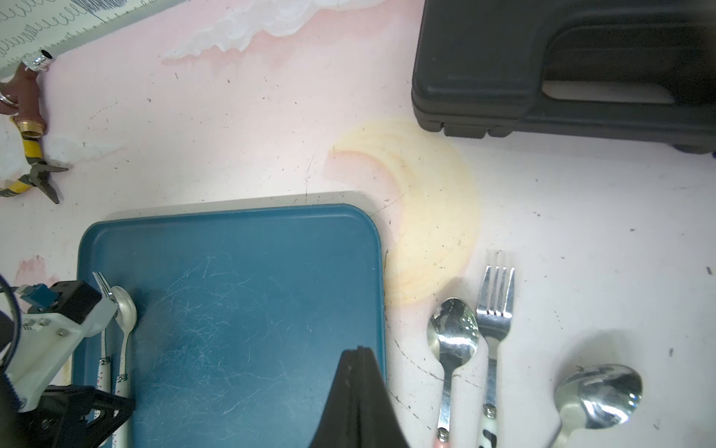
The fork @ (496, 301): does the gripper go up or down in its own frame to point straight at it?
It's down.
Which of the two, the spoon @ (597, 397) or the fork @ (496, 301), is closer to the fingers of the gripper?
It's the fork.
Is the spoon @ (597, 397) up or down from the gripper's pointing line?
Shift down.
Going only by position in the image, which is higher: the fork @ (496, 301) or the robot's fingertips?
The fork @ (496, 301) is higher in the image.
